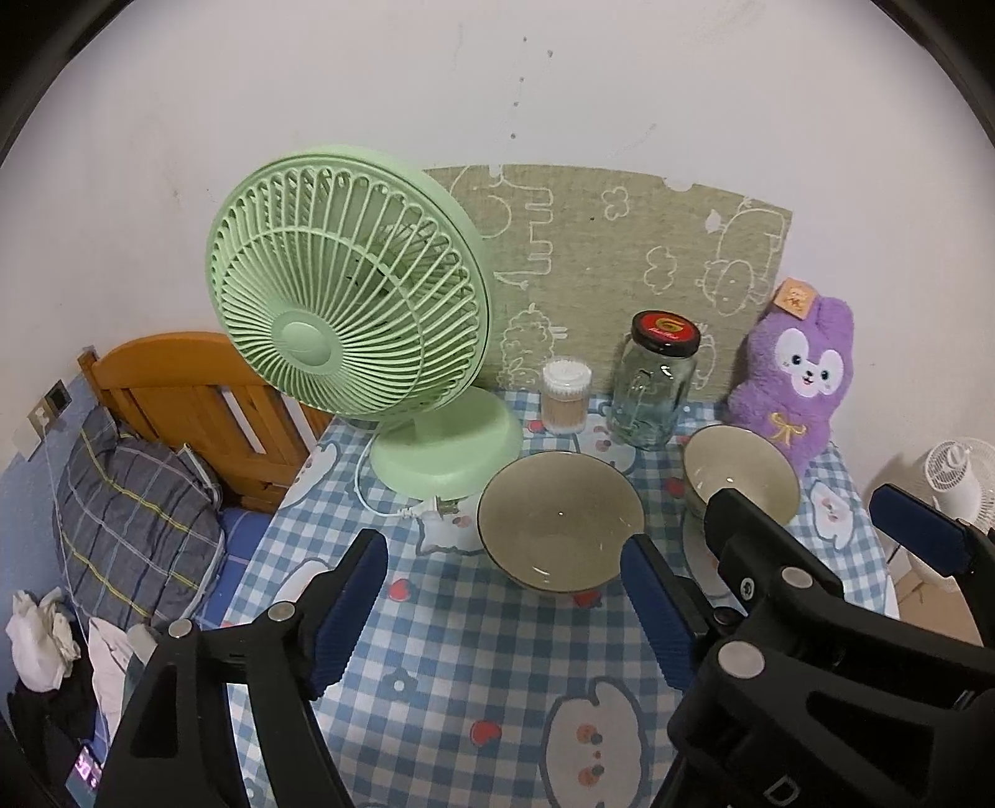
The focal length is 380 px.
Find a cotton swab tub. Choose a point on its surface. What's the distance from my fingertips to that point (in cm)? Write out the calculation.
Where the fingertips would meet: pixel (501, 533), depth ≈ 13.1 cm
Cotton swab tub: pixel (564, 398), depth ≈ 39.5 cm
Ahead = object depth - fingertip depth = 39.5 - 13.1 = 26.4 cm
Right of the fingertips ≈ 6.6 cm
Down from the fingertips ≈ -7.2 cm
Total distance = √(ahead² + right² + down²) = √(26.4² + 6.6² + (-7.2)²) = 28.1 cm
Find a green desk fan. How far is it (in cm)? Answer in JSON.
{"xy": [349, 293], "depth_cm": 17.8}
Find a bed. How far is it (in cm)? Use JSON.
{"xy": [247, 539], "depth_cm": 66.1}
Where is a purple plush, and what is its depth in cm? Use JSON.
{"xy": [790, 386], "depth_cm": 31.4}
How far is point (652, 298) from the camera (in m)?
0.380
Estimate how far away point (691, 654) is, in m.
0.064
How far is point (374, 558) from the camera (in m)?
0.109
